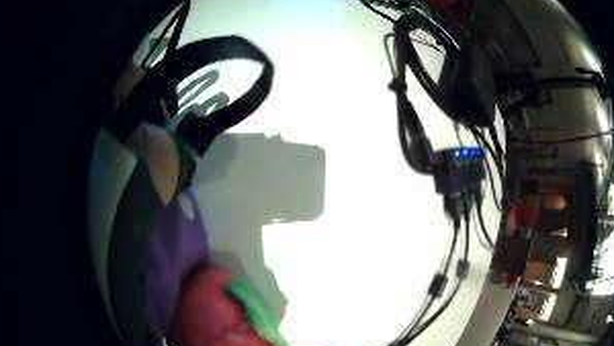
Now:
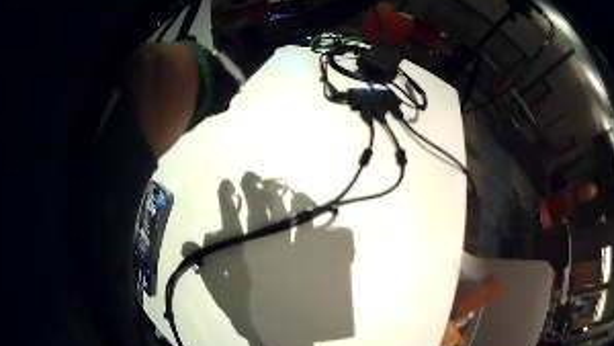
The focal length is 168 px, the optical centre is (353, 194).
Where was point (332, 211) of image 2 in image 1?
out of view
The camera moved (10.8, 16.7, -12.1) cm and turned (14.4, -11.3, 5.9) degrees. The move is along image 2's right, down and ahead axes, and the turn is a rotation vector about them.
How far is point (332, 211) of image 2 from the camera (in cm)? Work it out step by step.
In image 1: out of view, so can't triangulate
Estimated depth: about 19.4 cm
